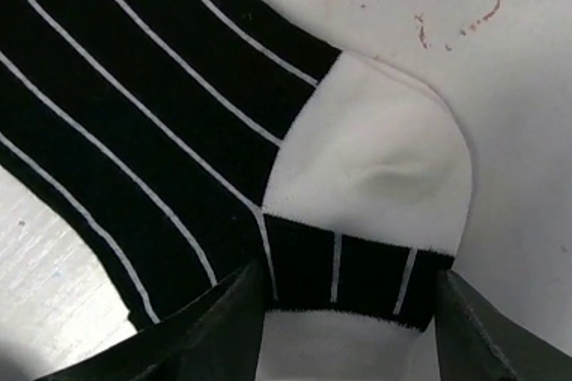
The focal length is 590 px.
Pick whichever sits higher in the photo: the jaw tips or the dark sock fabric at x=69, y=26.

The dark sock fabric at x=69, y=26.

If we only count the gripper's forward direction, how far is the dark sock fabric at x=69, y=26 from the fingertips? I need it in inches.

About 1.9 in.

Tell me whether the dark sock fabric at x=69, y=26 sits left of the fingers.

Yes.

